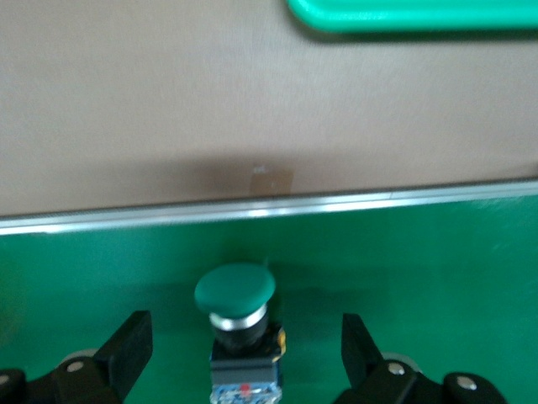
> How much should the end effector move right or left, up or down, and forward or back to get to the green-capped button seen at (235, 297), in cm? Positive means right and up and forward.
(-0.7, +1.2, +0.1)
